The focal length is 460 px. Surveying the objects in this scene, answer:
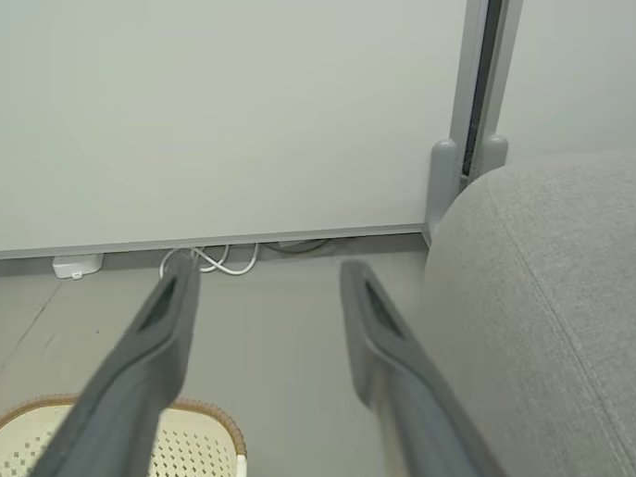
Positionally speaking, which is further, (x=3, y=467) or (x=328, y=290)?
(x=328, y=290)

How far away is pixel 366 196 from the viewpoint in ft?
2.679

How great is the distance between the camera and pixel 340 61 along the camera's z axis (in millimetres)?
675

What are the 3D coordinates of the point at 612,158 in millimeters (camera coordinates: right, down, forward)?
(278, -75, 450)

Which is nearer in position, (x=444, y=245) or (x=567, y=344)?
(x=567, y=344)

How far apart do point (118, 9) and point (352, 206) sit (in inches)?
18.91

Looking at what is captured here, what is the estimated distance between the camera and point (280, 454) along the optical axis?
582 millimetres

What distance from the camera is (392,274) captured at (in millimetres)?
864

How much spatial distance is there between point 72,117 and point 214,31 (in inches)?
10.71

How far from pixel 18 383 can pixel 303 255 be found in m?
0.551

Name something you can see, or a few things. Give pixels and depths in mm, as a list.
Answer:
- seat [611,362]: 267 mm

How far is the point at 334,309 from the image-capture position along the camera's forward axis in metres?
0.796

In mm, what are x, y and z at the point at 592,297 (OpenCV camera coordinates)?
(177, 39, 305)

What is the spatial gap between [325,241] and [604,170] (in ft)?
1.916

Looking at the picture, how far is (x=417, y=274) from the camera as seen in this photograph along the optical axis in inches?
34.05

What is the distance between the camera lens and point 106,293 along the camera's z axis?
2.773 ft

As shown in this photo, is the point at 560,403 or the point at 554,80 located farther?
the point at 554,80

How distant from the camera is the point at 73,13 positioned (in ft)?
1.991
